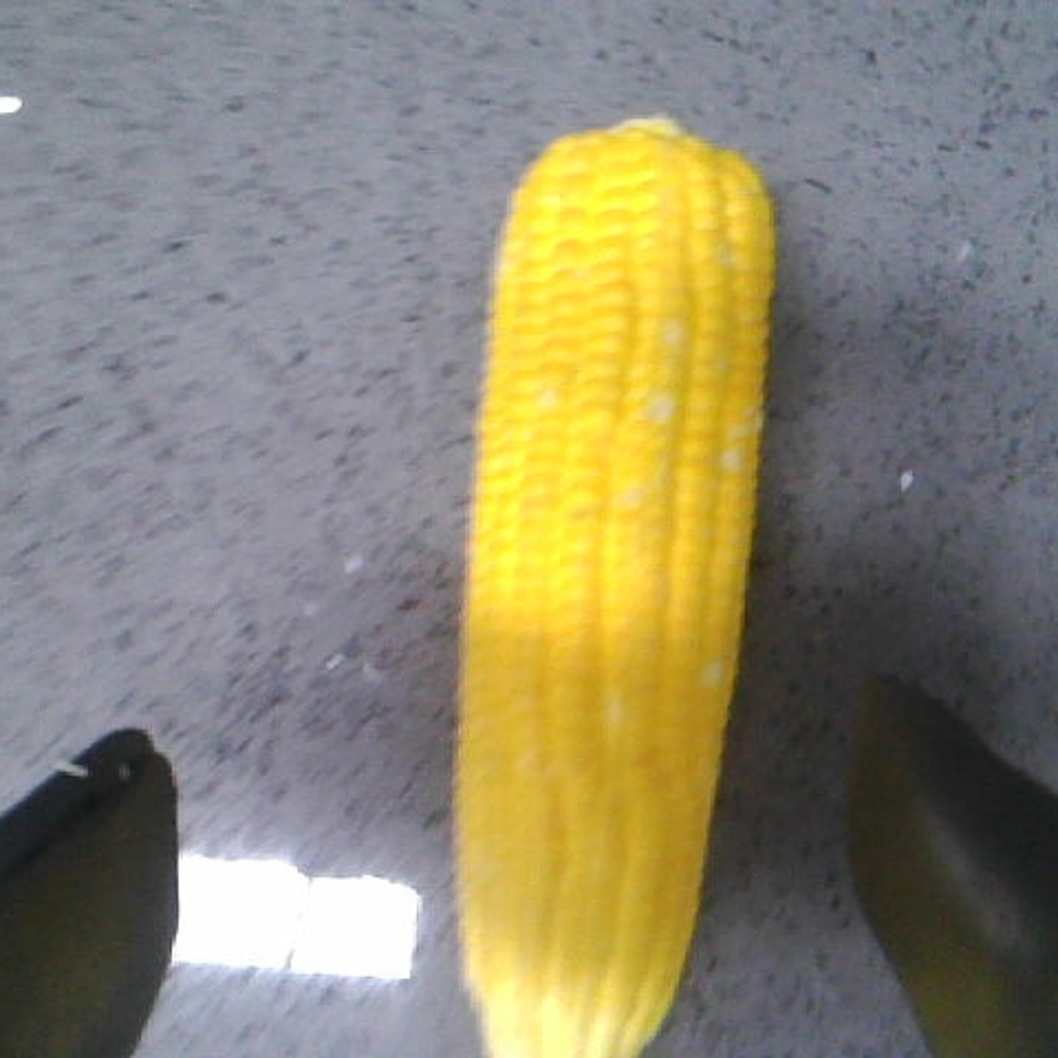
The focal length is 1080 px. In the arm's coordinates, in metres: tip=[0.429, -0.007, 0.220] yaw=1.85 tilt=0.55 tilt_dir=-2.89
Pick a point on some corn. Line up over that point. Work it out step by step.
Corn: pixel (627, 342)
Spot straight below the gripper: (521, 772)
Gap right in the image ≈ 0.019 m
Gap up in the image ≈ 0.069 m
Image right, in the arm's axes = (cos(yaw), sin(yaw)) = (cos(1.85), sin(1.85)) = (-0.276, 0.961)
Image up, in the arm's axes = (-sin(yaw), cos(yaw)) = (-0.961, -0.276)
Move = gap right × image right + gap up × image up = 0.019 × (-0.276, 0.961) + 0.069 × (-0.961, -0.276) = (-0.072, -0.001) m
New position = tip + move = (0.429, -0.007) + (-0.072, -0.001) = (0.357, -0.008) m
Length of the move = √((-0.072)² + (-0.001)²) = 0.072 m
Lined up already (within 0.02 m)? 0.072 ≥ 0.02, so no
